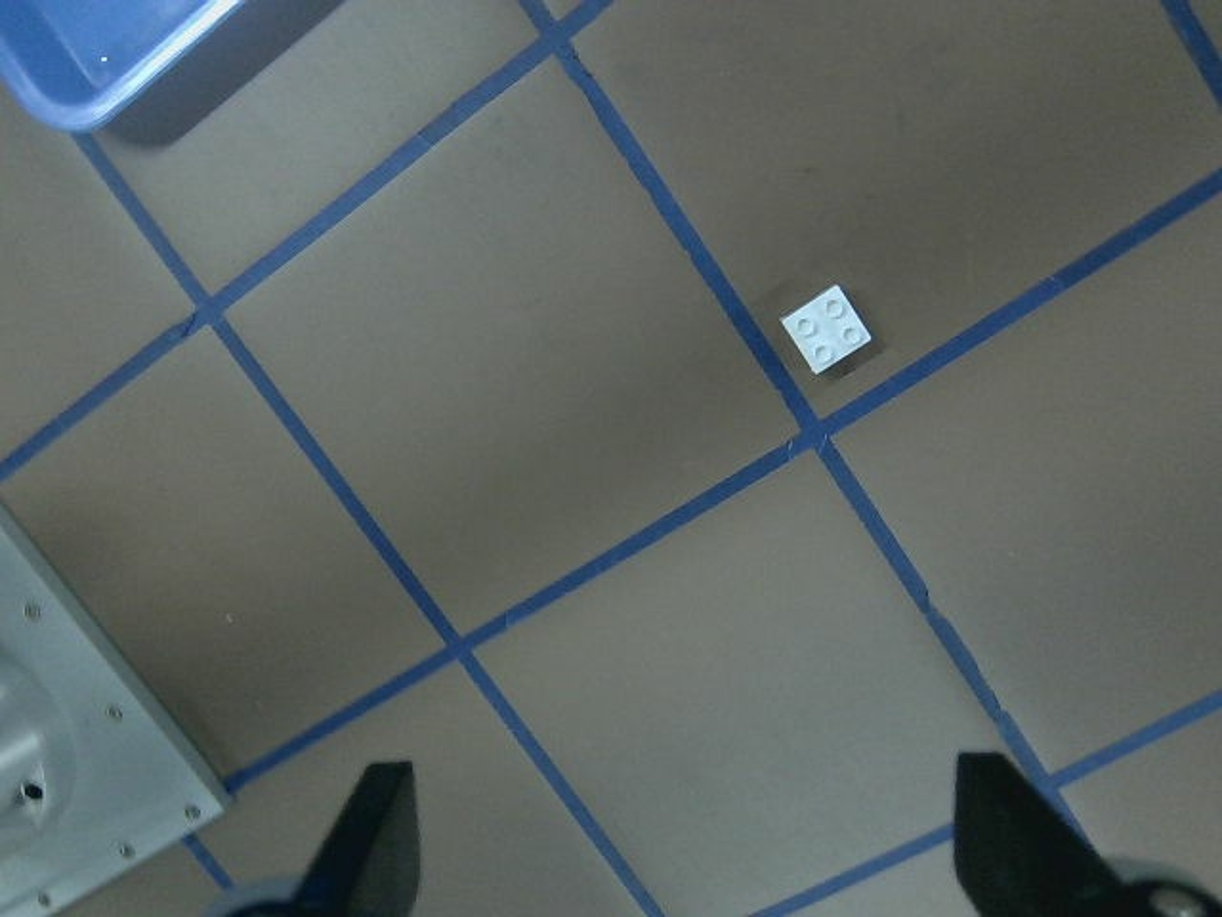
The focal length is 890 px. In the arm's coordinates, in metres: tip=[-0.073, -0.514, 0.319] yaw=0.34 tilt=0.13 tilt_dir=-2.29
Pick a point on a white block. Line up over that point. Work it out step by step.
White block: pixel (825, 329)
Spot straight below the gripper: (706, 461)
Gap right in the picture ≈ 0.059 m
Gap up in the picture ≈ 0.069 m
Picture right, in the arm's axes = (cos(yaw), sin(yaw)) = (cos(0.34), sin(0.34)) = (0.943, 0.333)
Picture up, in the arm's axes = (-sin(yaw), cos(yaw)) = (-0.333, 0.943)
Move = gap right × picture right + gap up × picture up = 0.059 × (0.943, 0.333) + 0.069 × (-0.333, 0.943) = (0.033, 0.085) m
Target = tip + move = (-0.073, -0.514) + (0.033, 0.085) = (-0.040, -0.429) m
Length of the move = √(0.033² + 0.085²) = 0.091 m
Lined up before moving (within 0.02 m)? 0.091 ≥ 0.02, so no
